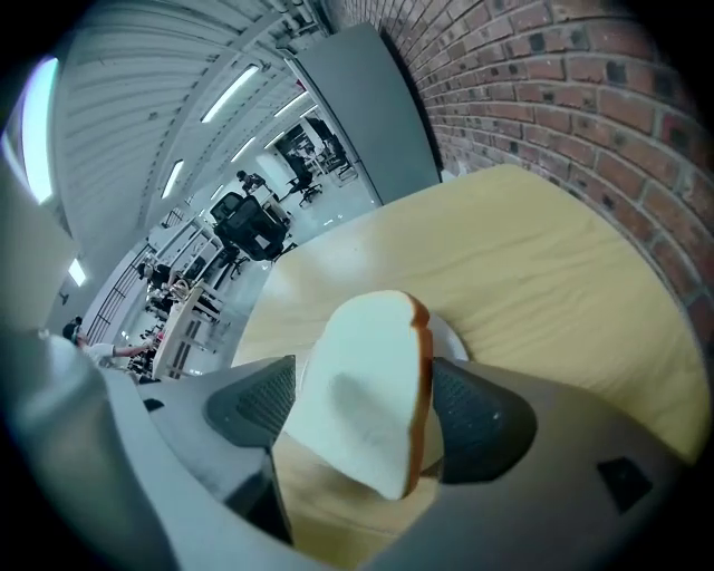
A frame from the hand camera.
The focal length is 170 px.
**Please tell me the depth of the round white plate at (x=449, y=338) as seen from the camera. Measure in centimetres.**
about 12.2 centimetres

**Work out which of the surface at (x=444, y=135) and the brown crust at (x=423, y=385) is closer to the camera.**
the brown crust at (x=423, y=385)

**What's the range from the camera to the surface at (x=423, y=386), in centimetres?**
about 7.7 centimetres

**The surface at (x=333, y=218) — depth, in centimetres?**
about 283.8 centimetres

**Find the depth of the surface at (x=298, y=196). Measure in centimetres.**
about 412.6 centimetres

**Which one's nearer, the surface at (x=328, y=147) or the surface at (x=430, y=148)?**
the surface at (x=430, y=148)

